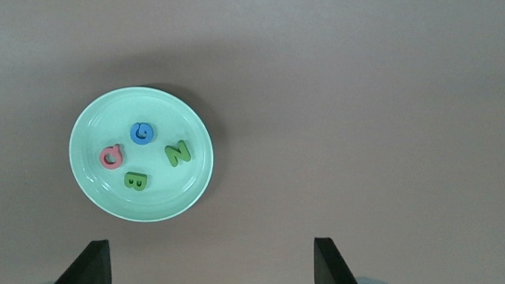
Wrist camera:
### narrower than 30 centimeters, the mint green plate?
Yep.

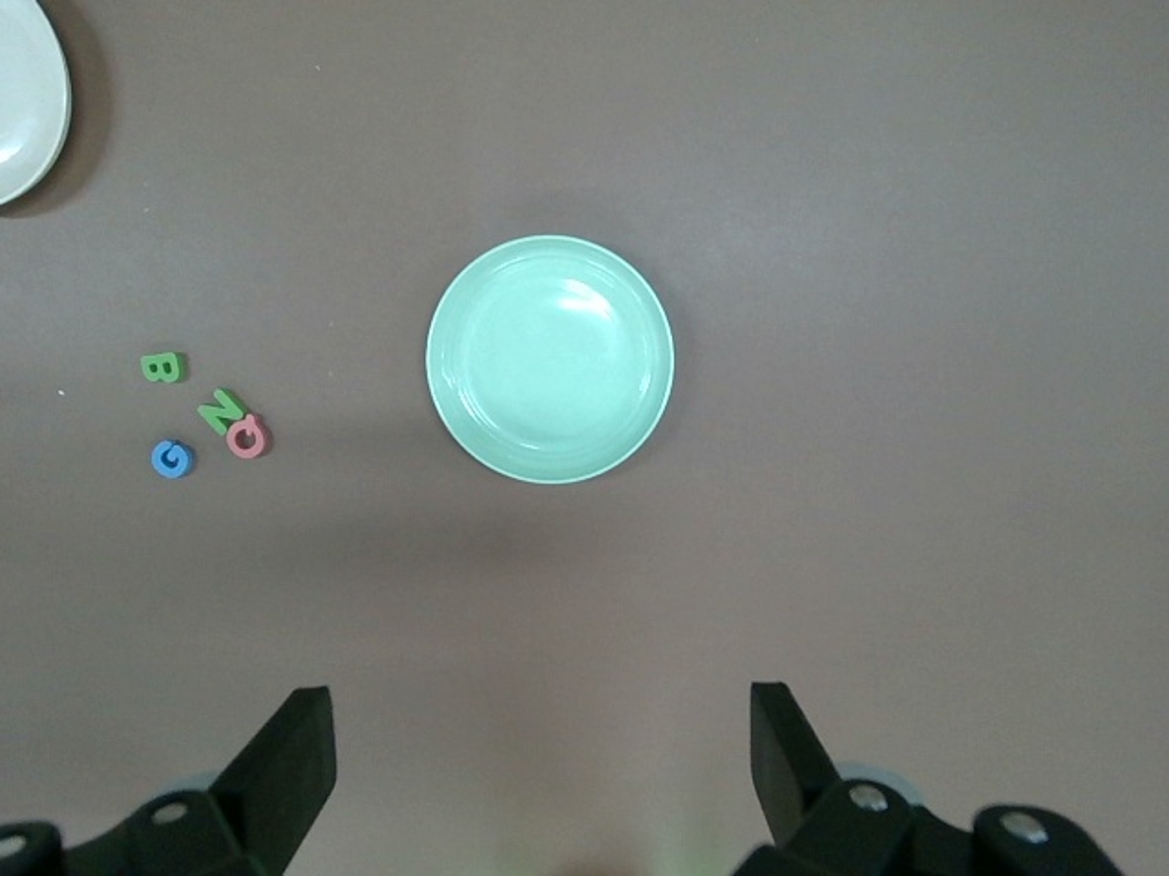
### narrower than 50 centimeters, the green plate?
Yep.

